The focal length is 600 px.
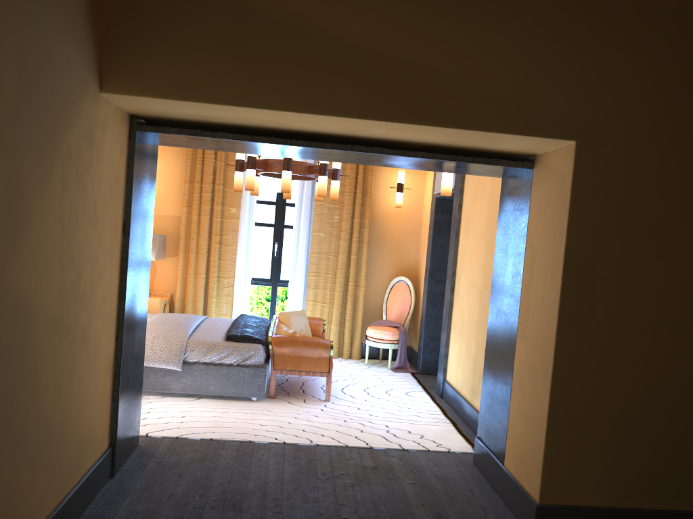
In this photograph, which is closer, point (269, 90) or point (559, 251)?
point (269, 90)

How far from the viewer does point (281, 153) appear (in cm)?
404

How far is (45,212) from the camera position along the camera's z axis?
2455mm

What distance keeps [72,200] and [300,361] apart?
10.8ft

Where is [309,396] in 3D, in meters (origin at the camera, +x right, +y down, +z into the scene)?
(-0.36, 1.22, 5.88)

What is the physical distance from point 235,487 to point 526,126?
271 cm

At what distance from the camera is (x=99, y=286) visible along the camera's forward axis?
10.6 ft

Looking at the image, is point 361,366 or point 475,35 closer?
point 475,35

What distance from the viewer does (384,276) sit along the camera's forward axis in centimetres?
804

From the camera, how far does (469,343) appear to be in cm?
556

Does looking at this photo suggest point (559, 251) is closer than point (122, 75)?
No

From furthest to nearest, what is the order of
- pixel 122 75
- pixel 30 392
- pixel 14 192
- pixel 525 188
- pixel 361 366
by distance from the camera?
1. pixel 361 366
2. pixel 525 188
3. pixel 122 75
4. pixel 30 392
5. pixel 14 192

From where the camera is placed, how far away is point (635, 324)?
331cm

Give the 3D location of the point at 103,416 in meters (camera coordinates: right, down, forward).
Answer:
(-1.41, 0.84, 3.48)

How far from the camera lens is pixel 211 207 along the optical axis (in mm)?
7640

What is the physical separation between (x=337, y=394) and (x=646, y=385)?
10.8ft

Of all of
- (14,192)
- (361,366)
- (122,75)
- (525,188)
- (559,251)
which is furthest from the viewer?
(361,366)

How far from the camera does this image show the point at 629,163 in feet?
10.7

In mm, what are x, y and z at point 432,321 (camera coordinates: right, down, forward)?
(1042, 600, 7304)

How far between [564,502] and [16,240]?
9.92 feet

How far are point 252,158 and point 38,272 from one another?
332 cm

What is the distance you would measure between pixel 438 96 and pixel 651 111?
3.86ft

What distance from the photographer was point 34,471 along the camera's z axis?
2.56m
